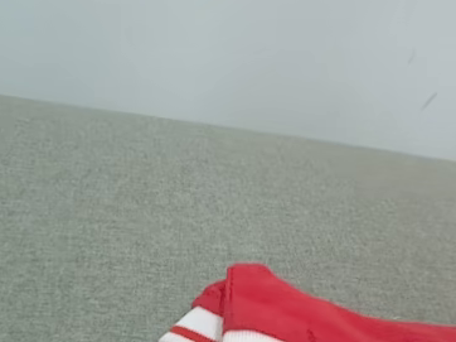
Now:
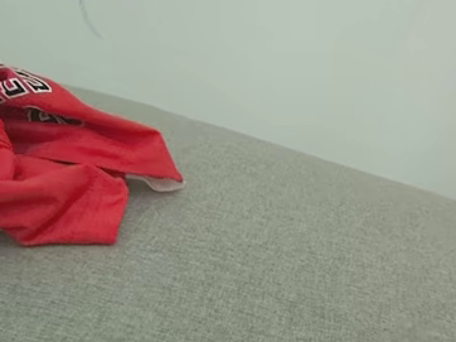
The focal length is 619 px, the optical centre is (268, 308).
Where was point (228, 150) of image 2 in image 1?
out of view
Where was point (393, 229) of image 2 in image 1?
[155, 196]
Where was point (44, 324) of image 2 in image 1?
out of view
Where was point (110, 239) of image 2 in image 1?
out of view
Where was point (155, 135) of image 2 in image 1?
out of view
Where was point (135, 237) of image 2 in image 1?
out of view
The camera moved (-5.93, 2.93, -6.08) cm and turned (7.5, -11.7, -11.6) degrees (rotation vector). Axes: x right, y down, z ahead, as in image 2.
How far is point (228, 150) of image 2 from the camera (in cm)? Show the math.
Same point in image 1: out of view, so can't triangulate
Depth by eye: about 41.9 cm
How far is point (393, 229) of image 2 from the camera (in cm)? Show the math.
Same point in image 1: (155, 196)
Lens distortion: small
With the camera's turn undone = (155, 196) rotated by (-7.5, 11.7, 11.6) degrees = (299, 272)
Parallax in x = 299 - 393 = -94 px
Pixels from centre = 299 - 268 = 31 px
Depth = (focal length * move right - pixels from centre * move ahead) / parallax = (619 * (-5.93) - 31 * (-6.08)) / (-94) = (-3670.67 - (-188.48)) / (-94) = -3482.19 / (-94) = 37.0 cm
